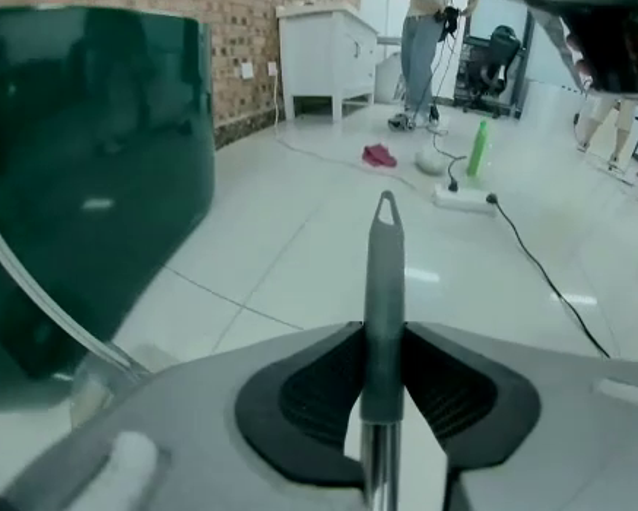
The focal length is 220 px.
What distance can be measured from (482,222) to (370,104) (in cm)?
208.9

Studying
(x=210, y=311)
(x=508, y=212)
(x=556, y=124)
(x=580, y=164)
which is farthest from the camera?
(x=556, y=124)

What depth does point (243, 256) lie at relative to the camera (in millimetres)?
549

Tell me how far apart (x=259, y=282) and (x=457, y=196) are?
614 mm

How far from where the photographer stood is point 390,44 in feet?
5.641

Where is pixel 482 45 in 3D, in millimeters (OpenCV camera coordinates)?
(1988, -2745, 1535)

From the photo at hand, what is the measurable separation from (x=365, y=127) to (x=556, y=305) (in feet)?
4.647

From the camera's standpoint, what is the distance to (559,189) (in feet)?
1.980

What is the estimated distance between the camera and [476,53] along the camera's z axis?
1571 millimetres

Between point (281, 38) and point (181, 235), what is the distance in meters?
1.496

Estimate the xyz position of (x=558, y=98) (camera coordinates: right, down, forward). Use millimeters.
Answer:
(2463, -1622, 1052)

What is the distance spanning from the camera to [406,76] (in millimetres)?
1131

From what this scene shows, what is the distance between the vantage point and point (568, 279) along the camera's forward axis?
333mm

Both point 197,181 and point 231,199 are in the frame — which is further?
point 231,199

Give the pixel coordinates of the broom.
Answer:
[384,273]

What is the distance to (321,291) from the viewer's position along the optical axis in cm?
45.5

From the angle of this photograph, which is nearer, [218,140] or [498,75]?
[218,140]

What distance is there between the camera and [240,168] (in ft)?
3.048
